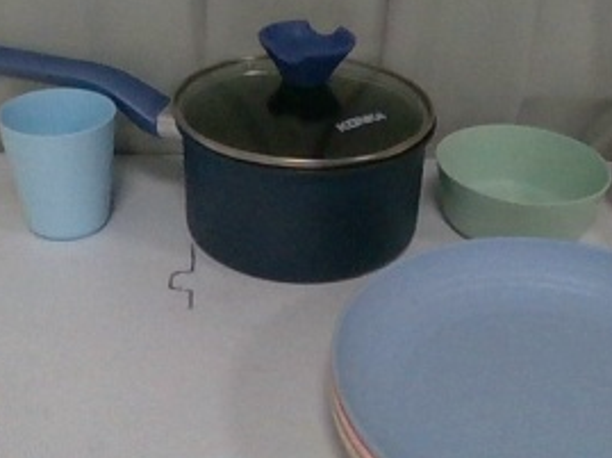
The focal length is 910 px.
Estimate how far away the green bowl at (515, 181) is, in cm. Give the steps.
True span ≈ 11.3 cm
Opposite edges: (439, 179), (607, 183)
Apparent span = √((607 - 439)² + (183 - 179)²) = 168 px
Distance from the camera = focal length · true span / apparent span = 910 · 11.3 / 168 = 61.2 cm
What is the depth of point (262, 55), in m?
0.633
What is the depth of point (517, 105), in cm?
69.0
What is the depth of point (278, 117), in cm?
56.0
